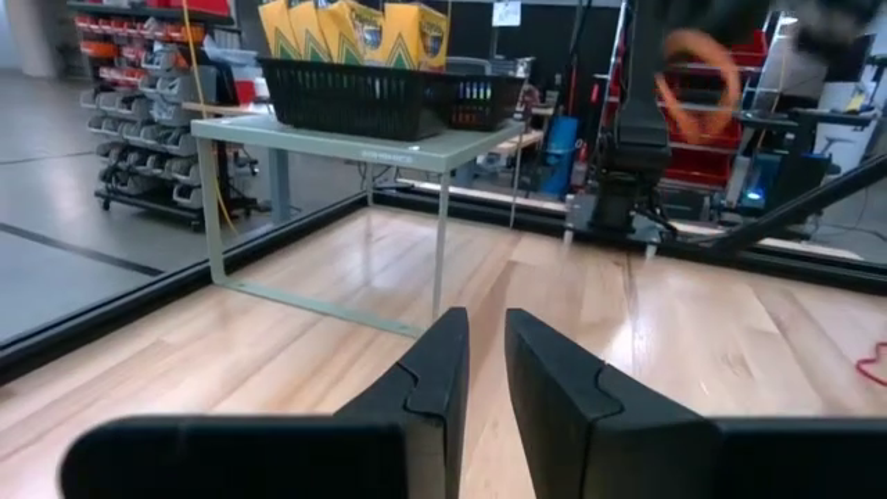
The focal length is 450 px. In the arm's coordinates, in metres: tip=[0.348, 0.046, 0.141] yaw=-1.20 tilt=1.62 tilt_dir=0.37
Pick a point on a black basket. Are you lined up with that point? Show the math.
Black basket: pixel (367, 101)
Going straight down, the gripper lands: below the picture
Error right in the picture ≈ -0.078 m
Error up in the picture ≈ 0.272 m
Picture right, in the arm's axes = (cos(yaw), sin(yaw)) = (cos(-1.20), sin(-1.20)) = (0.362, -0.932)
Picture up, in the arm's axes = (-sin(yaw), cos(yaw)) = (0.932, 0.362)
Move = error right × picture right + error up × picture up = -0.078 × (0.362, -0.932) + 0.272 × (0.932, 0.362) = (0.225, 0.171) m
Goal = tip + move = (0.348, 0.046) + (0.225, 0.171) = (0.573, 0.217) m
Length of the move = √(0.225² + 0.171²) = 0.283 m
Lined up (within 0.02 m)? 0.283 ≥ 0.02, so no
